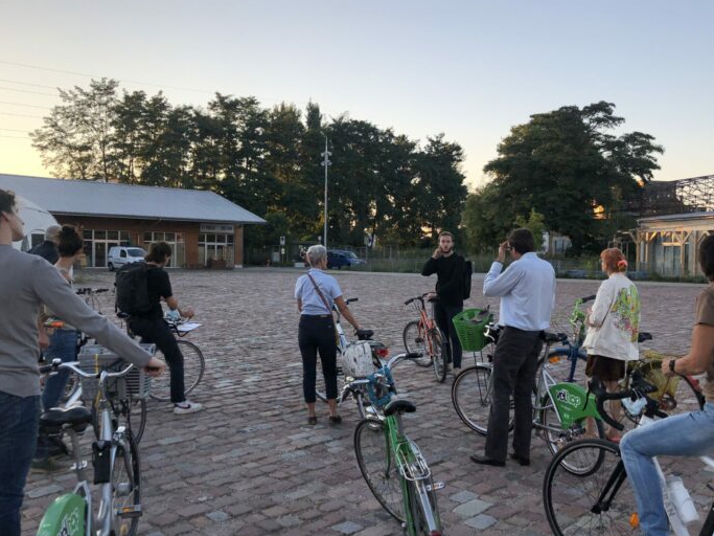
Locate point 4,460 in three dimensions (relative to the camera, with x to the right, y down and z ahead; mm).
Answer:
(-1424, 775, 2699)

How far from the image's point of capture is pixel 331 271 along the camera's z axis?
4839cm

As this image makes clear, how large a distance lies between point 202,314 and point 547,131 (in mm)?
42191

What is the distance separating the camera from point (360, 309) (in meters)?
18.8

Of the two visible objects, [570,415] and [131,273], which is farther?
[131,273]

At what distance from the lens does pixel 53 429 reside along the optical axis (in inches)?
126

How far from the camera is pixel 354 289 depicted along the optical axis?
27.7 m

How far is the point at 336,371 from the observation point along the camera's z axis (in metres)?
6.62

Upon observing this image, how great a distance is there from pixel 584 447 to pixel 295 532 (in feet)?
6.03

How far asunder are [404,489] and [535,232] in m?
41.8

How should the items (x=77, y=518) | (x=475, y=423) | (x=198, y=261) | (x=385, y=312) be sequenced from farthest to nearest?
1. (x=198, y=261)
2. (x=385, y=312)
3. (x=475, y=423)
4. (x=77, y=518)

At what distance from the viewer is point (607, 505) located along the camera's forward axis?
3676 mm

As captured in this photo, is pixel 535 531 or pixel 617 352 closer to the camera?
pixel 535 531

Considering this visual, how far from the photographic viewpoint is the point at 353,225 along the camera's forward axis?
7455 centimetres

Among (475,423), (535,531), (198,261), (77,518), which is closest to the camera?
(77,518)

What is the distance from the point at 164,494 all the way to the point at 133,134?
211 ft

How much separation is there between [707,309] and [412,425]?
411 centimetres

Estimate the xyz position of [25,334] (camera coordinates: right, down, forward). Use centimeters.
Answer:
(-139, 28, 280)

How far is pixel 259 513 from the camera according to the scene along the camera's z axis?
4513mm

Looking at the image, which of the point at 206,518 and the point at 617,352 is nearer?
the point at 206,518

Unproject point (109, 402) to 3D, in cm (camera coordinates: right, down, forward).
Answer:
(-136, 74, 368)

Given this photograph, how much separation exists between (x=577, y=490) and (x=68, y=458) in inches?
165

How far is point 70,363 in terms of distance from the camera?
12.3 ft
